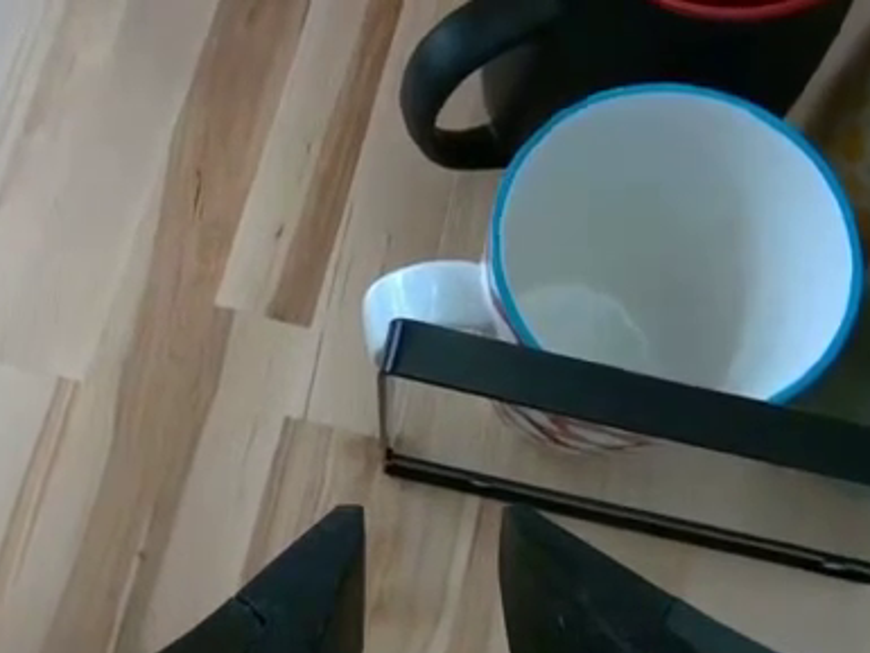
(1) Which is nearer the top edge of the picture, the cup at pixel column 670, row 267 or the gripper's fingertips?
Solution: the cup at pixel column 670, row 267
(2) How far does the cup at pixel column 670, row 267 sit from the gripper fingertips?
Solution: 0.16 m
